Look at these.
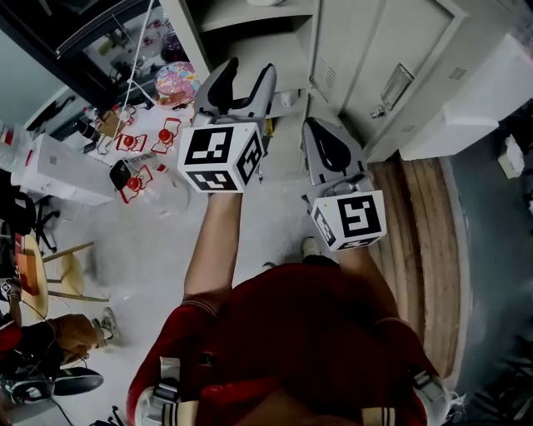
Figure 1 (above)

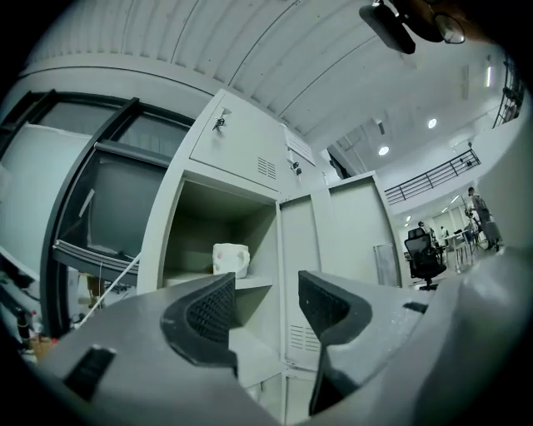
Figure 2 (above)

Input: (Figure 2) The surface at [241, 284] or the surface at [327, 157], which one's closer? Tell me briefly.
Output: Looks like the surface at [241, 284].
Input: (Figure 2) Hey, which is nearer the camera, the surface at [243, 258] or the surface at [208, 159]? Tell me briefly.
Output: Pretty sure it's the surface at [208, 159].
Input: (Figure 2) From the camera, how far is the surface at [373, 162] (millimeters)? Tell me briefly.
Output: Around 4558 mm.
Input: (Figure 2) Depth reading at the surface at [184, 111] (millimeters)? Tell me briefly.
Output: The surface at [184, 111] sits about 1001 mm away.
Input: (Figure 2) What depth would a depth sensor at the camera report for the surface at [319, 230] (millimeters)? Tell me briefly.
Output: Close to 261 mm.
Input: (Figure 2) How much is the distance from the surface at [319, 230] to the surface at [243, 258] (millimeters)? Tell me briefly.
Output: Best guess: 195 mm.
